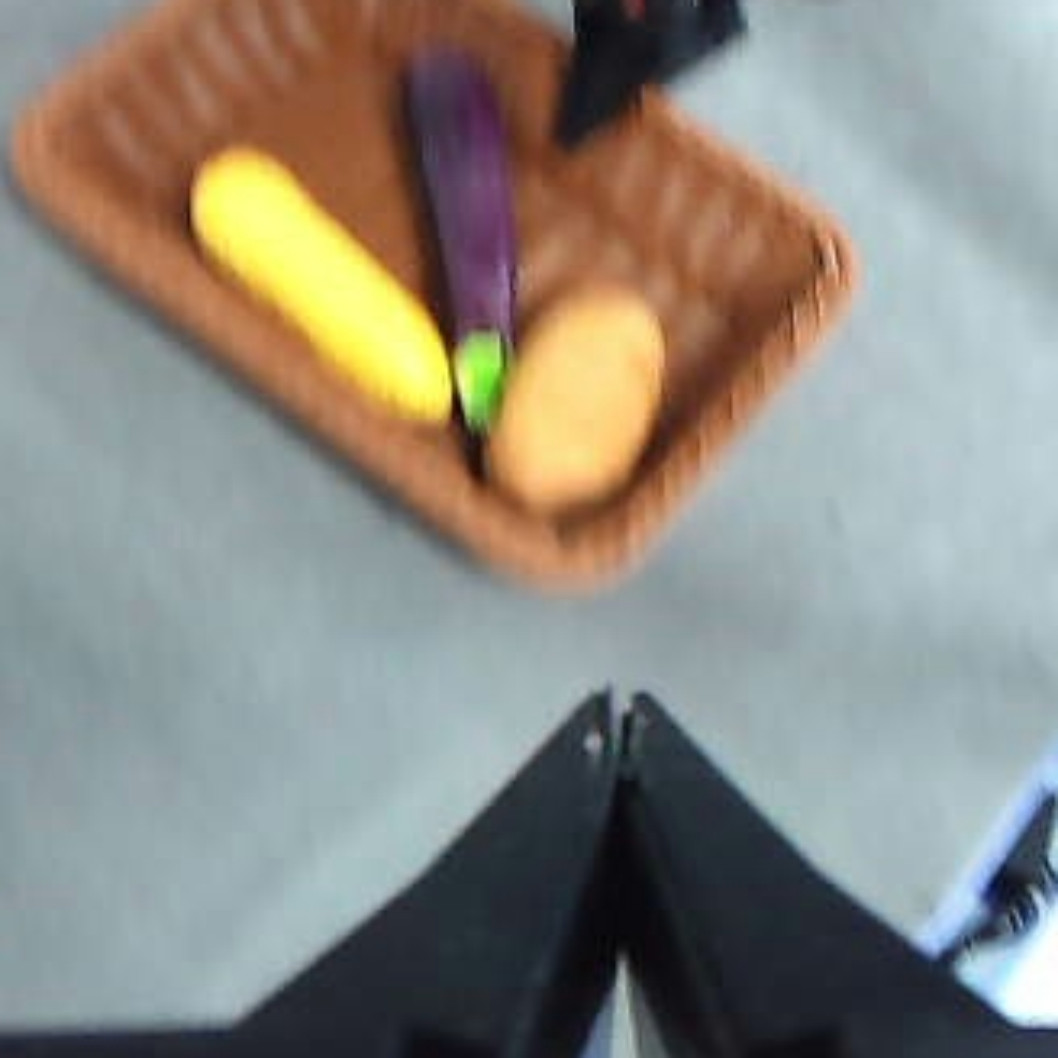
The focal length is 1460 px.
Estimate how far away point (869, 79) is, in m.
0.752
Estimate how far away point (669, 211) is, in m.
0.637
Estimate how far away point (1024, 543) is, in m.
0.626
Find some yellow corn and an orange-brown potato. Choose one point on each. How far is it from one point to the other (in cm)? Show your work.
Yellow corn: at (317, 275), depth ≈ 57.7 cm
Orange-brown potato: at (578, 401), depth ≈ 55.8 cm
Difference across the image ≈ 11.5 cm
Depth difference = 57.7 - 55.8 = 1.9 cm
Total distance = sqrt(difference across the image^2 + depth difference^2) = sqrt(11.5^2 + 1.9^2) = 11.7 cm
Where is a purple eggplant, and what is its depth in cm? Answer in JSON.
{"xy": [462, 201], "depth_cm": 62.1}
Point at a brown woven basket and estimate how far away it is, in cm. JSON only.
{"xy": [72, 188], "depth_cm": 56.2}
